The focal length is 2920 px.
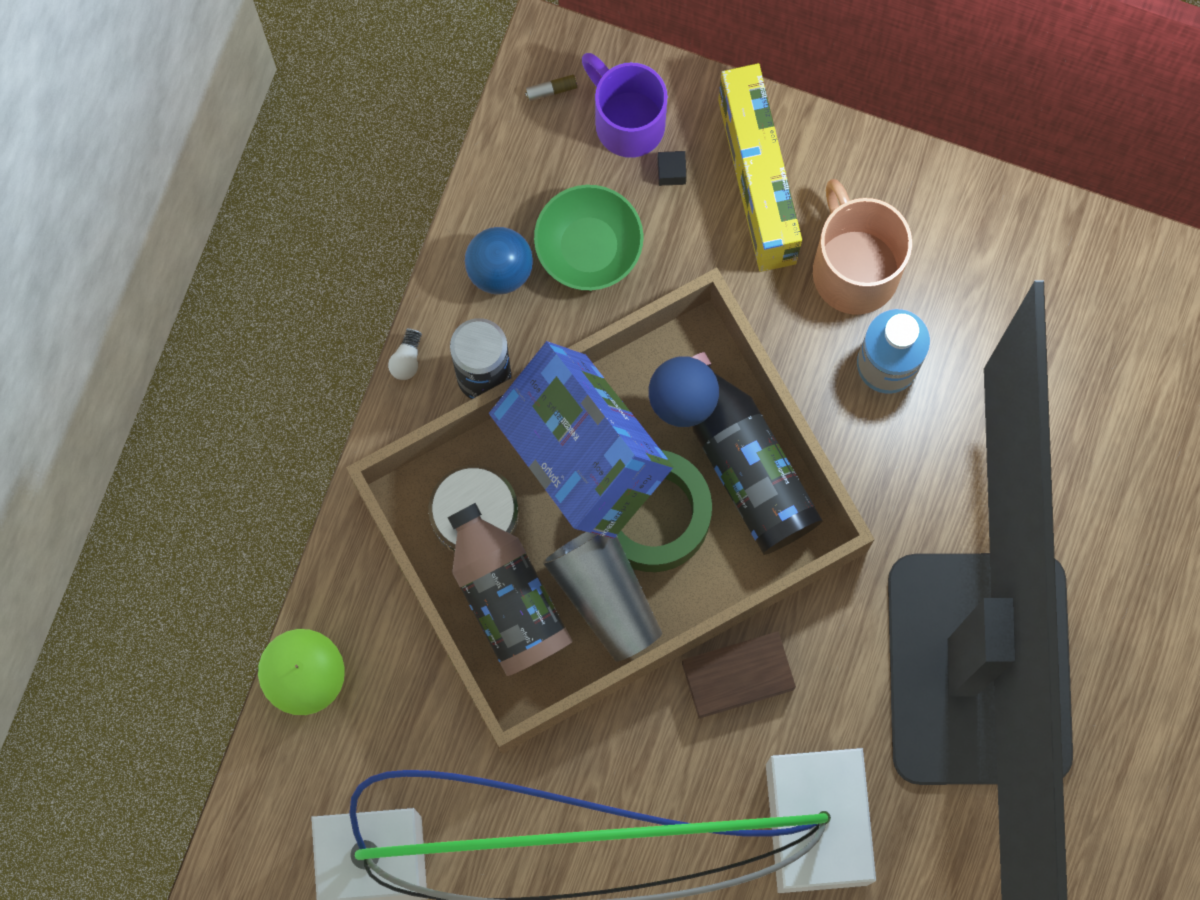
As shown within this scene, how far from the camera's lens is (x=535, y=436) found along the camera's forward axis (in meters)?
2.698

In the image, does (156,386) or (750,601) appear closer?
(750,601)

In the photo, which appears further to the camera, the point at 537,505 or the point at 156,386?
the point at 156,386

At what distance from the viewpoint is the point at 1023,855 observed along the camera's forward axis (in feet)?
8.102

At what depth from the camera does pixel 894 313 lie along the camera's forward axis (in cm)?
273.9

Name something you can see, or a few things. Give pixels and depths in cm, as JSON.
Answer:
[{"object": "cup", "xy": [605, 593], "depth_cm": 269.9}, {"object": "mug", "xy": [860, 252], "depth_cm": 285.5}]

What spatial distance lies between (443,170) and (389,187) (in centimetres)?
6.8

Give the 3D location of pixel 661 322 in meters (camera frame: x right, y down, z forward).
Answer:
(0.060, -0.123, 2.827)

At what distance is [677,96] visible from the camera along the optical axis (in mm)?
2891

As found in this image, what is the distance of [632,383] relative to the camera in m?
2.831

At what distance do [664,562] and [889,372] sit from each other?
0.277m

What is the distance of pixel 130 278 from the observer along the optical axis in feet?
10.493

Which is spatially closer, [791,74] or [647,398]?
[647,398]

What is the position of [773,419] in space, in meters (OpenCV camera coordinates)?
(0.168, -0.030, 2.824)

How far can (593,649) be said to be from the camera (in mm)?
2781

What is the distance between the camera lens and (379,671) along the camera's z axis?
2780 millimetres

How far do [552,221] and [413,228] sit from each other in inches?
26.52

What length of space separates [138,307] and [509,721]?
2.590ft
